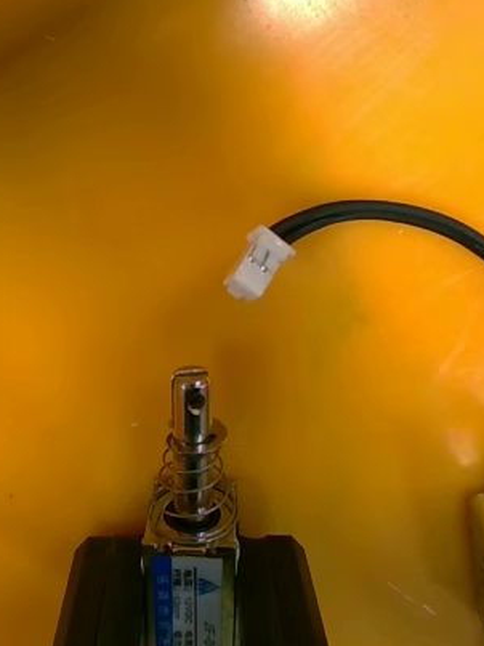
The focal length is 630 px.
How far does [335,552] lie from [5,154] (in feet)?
0.267

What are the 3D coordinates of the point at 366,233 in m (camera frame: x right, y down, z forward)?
(0.017, -0.013, 0.088)

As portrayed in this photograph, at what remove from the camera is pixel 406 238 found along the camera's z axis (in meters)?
0.088

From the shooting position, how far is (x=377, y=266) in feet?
0.295

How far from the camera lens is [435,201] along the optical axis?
0.087 metres

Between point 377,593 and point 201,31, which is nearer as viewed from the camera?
point 201,31

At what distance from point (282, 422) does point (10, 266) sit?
0.047 m

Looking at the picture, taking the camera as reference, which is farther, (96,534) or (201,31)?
(96,534)

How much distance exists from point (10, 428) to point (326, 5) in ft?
0.250

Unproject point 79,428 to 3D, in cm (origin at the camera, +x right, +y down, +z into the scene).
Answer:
(-2.5, 1.6, 9.8)

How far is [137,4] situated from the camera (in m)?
0.075

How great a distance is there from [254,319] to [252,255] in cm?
1.6

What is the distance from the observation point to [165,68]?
0.078 metres

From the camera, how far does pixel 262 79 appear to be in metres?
0.079

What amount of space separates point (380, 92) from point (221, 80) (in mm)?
21

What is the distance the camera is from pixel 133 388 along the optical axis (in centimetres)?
9.6

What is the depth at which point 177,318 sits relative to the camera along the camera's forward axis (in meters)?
0.092

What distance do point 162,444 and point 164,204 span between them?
0.038 meters

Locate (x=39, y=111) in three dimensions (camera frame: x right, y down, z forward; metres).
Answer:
(-0.027, -0.028, 0.079)

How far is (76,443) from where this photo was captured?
0.324 ft
